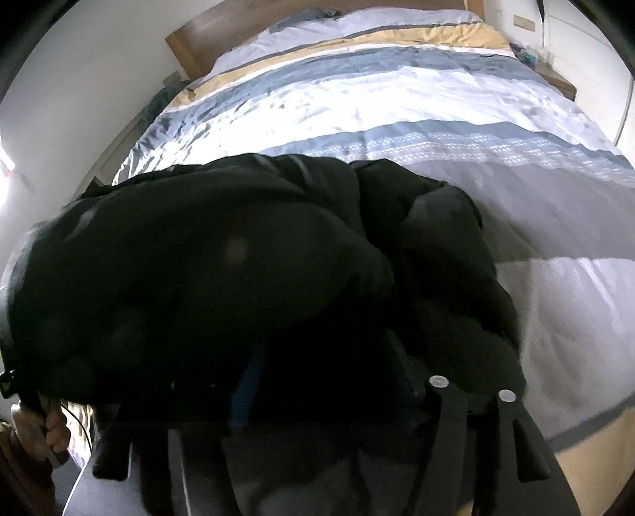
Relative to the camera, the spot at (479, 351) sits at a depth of 10 cm.
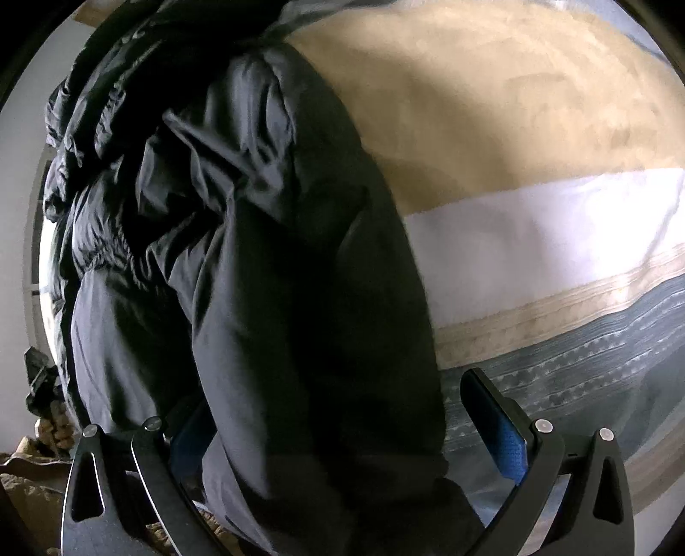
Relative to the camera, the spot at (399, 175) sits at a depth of 10 cm.
